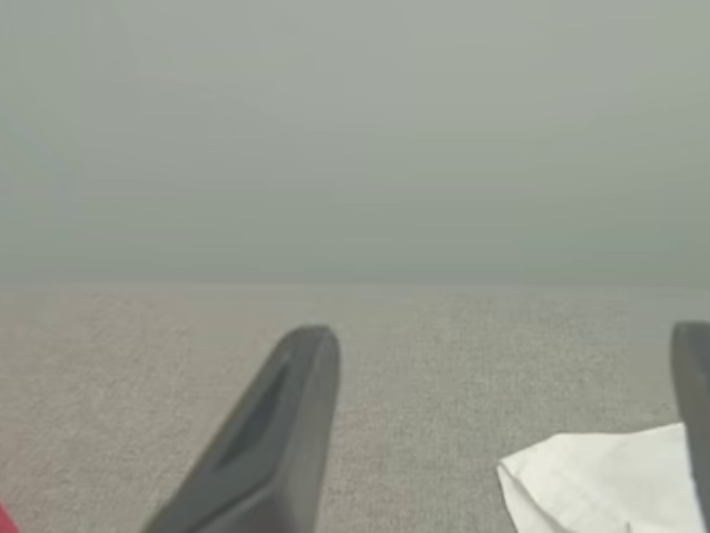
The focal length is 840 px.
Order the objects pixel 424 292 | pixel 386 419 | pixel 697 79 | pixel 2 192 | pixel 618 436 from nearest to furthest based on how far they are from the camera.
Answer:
pixel 618 436, pixel 386 419, pixel 424 292, pixel 697 79, pixel 2 192

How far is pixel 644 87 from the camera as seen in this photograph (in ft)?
2.15

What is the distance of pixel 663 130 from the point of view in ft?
2.20

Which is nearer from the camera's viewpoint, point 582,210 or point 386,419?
point 386,419

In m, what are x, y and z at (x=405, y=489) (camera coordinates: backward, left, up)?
(-0.296, -0.018, -0.077)

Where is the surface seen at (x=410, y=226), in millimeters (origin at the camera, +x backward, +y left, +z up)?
(-733, -49, 33)

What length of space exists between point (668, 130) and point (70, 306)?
470 millimetres

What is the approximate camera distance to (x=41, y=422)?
0.35m

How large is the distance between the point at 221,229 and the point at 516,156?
256 millimetres

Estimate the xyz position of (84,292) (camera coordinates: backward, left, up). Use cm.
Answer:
(-47.4, 13.7, -1.4)

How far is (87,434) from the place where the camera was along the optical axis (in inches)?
13.48

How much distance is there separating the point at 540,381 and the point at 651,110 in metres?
0.39

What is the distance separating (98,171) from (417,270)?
0.27m

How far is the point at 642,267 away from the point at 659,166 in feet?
0.32

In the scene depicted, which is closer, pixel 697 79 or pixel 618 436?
pixel 618 436

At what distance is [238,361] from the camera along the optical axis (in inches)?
15.24

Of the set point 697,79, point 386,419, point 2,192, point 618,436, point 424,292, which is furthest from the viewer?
point 2,192

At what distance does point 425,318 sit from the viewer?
418mm

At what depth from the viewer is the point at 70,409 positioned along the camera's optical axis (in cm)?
36.0

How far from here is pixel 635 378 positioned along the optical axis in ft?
1.15

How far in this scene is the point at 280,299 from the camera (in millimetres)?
449

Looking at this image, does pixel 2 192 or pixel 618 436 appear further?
pixel 2 192

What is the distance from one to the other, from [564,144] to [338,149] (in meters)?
0.19
